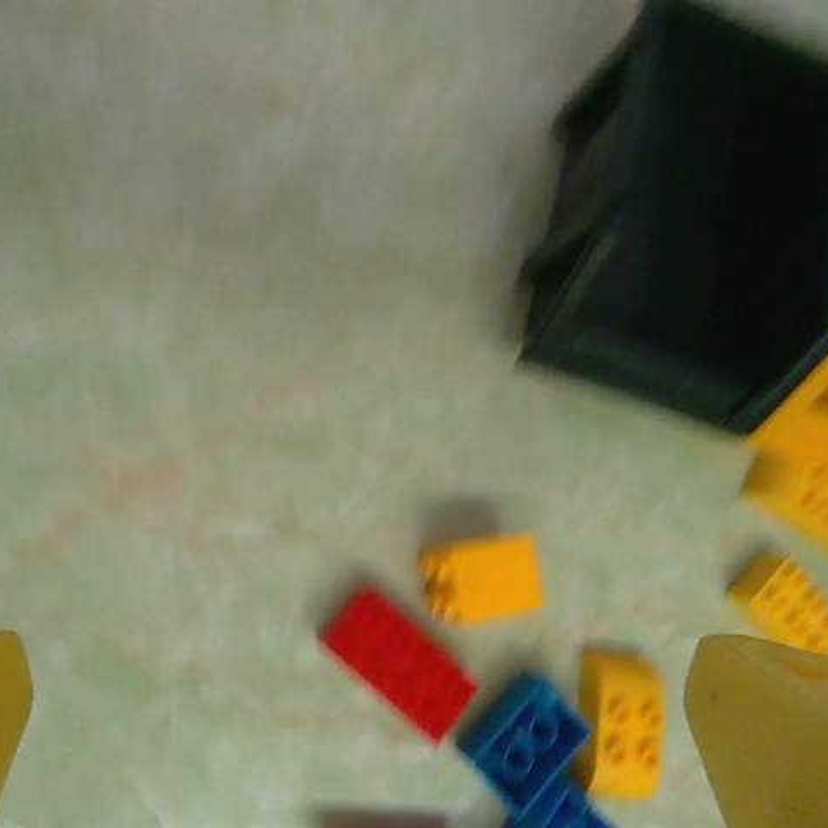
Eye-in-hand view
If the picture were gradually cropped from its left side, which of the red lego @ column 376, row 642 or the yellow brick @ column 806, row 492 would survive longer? The yellow brick
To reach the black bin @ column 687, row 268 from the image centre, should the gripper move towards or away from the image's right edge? Towards
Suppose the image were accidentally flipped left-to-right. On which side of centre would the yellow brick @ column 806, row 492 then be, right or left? Left
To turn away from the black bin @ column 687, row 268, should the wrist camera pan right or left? Left
